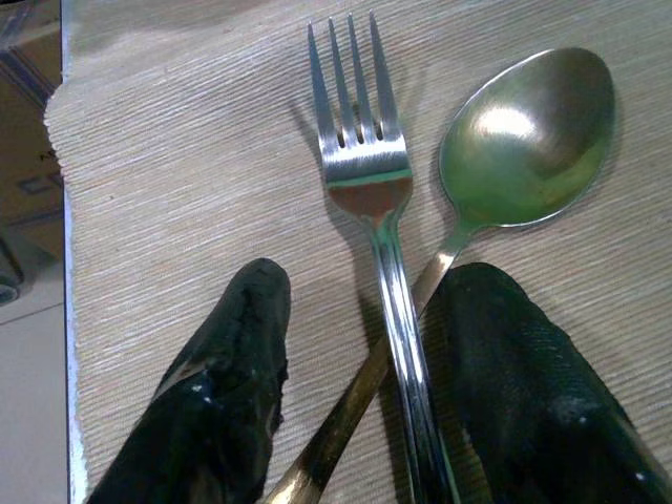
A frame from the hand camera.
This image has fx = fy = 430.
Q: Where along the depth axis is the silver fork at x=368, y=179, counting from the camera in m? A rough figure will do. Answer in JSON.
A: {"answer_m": 0.11}
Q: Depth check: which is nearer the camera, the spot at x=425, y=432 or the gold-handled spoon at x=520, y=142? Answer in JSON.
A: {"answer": "spot at x=425, y=432"}
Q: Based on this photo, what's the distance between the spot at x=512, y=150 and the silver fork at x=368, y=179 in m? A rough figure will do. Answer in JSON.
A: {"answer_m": 0.04}
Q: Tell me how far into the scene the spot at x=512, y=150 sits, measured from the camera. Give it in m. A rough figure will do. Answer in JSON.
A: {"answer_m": 0.11}
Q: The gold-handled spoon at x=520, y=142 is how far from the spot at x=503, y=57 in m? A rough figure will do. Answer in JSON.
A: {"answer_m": 0.04}
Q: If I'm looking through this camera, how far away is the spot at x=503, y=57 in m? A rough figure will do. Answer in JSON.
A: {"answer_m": 0.13}
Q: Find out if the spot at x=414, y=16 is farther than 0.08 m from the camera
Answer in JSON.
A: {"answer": true}
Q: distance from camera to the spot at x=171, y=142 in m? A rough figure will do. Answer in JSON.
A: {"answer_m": 0.14}
